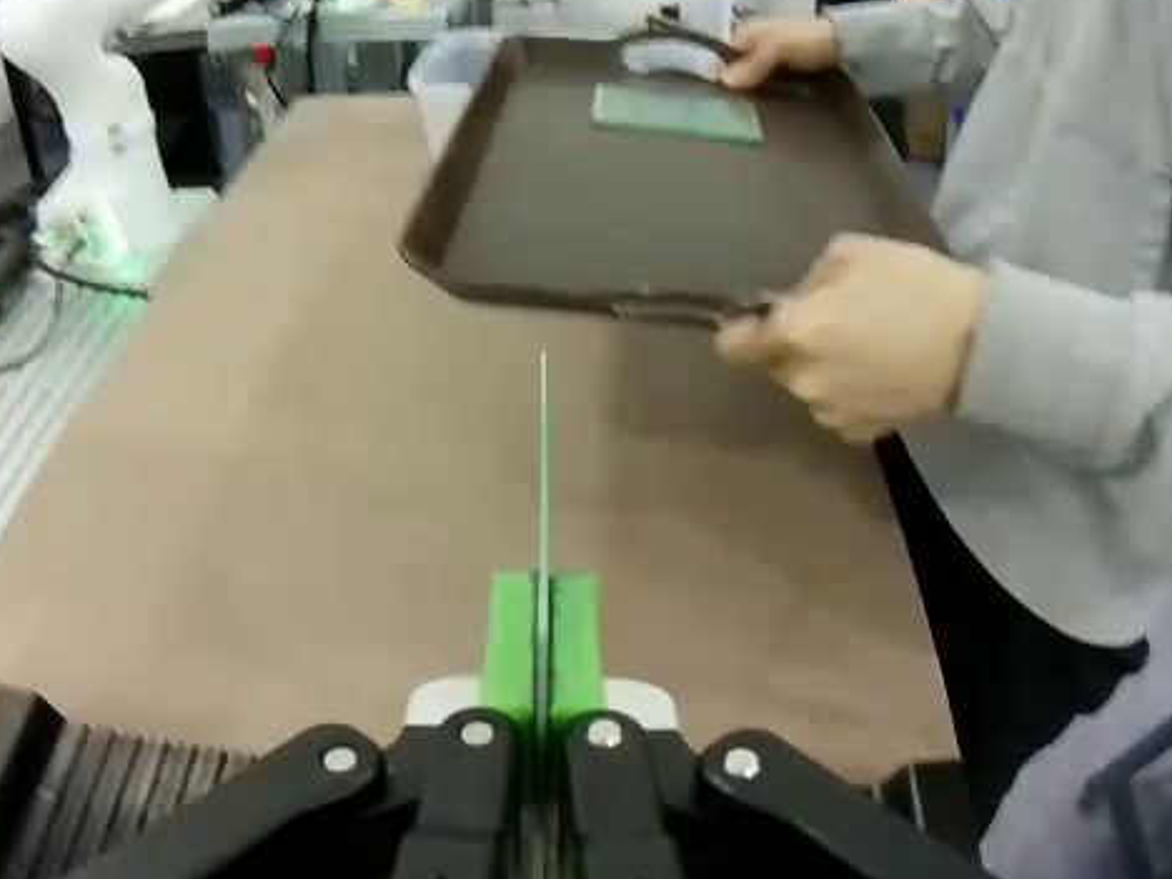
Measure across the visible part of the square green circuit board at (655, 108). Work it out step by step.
True span ≈ 12.2 cm
Edge pixels: (592, 101), (758, 122)
Apparent span = √((758 − 592)² + (122 − 101)²) = 167 px
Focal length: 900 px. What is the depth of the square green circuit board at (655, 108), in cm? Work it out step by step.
Depth = focal length × true span ÷ apparent span = 900 × 12.2 ÷ 167 = 65.7 cm
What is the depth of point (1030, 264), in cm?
45.1
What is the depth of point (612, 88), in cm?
64.8
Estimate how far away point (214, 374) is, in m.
0.671
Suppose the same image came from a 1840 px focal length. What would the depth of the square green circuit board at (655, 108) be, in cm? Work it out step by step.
Depth = focal length × true span ÷ apparent span = 1840 × 12.2 ÷ 167 = 134.4 cm
